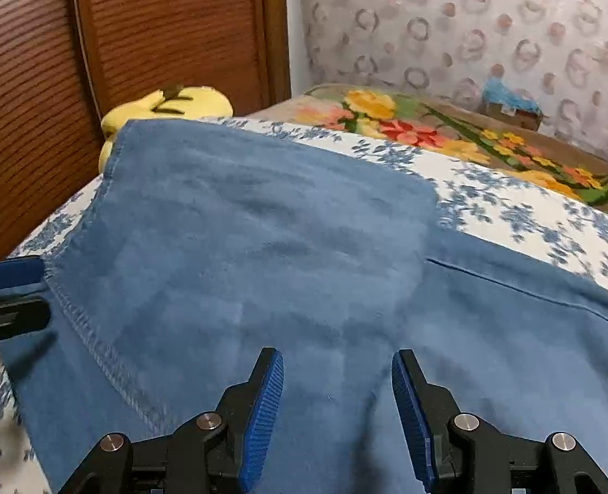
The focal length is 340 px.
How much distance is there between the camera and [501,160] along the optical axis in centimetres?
90.5

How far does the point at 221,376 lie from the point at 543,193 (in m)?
0.351

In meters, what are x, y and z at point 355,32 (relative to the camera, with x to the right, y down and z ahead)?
(0.281, -1.304, 1.756)

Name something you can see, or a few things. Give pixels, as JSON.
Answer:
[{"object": "slatted wooden door", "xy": [14, 66]}, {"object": "jeans", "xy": [286, 256]}]

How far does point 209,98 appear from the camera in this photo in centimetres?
78.5

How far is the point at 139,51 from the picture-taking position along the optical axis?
730 mm

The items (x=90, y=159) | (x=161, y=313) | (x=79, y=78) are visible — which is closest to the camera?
(x=161, y=313)

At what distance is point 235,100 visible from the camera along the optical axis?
44.36 inches

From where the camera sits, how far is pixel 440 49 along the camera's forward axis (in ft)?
5.159

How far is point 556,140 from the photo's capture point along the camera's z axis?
1.067 m

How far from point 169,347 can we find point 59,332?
0.079m

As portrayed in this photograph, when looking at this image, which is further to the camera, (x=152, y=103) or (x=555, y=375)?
(x=152, y=103)

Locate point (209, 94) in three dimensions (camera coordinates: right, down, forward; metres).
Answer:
(-0.247, -0.395, 0.797)

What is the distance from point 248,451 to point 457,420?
0.050 metres

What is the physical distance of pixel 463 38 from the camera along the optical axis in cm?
146.3

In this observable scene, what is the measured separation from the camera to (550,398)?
11.8 centimetres

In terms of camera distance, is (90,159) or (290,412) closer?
(290,412)

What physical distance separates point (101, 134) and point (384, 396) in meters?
0.918
